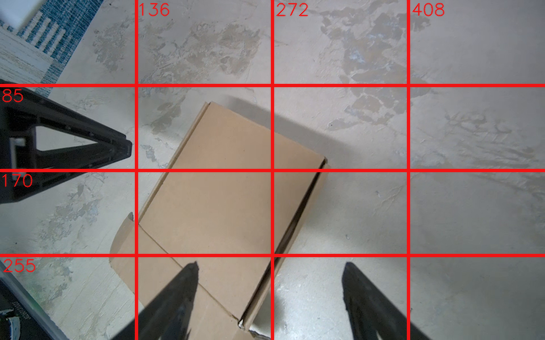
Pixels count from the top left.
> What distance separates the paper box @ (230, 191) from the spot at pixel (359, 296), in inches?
~5.5 inches
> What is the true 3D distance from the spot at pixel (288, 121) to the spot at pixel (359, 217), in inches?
~5.3 inches
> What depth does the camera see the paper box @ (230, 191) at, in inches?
~7.5 inches
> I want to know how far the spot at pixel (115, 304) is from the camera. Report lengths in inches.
~9.9 inches
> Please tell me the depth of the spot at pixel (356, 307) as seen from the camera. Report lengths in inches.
~3.2 inches
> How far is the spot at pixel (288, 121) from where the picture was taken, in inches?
~9.8 inches
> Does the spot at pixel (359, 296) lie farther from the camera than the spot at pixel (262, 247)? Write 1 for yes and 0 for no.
0
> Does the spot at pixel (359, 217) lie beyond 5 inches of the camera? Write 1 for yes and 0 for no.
1
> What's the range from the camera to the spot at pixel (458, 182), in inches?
~7.4 inches
